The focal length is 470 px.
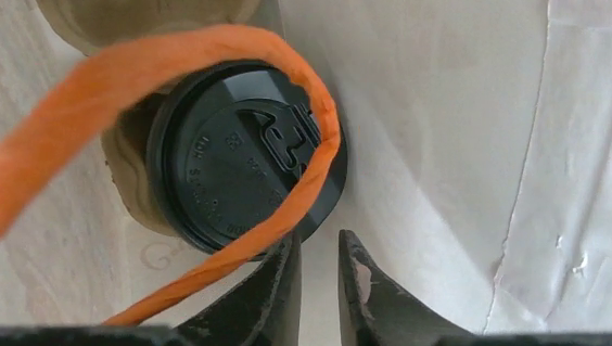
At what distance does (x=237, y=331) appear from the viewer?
73 mm

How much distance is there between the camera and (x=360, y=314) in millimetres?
81

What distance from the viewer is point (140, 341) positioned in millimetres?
34

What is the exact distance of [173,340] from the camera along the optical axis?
35 mm

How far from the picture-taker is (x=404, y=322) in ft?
0.249

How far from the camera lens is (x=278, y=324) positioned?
8.0cm

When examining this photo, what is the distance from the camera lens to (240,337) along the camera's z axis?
70mm
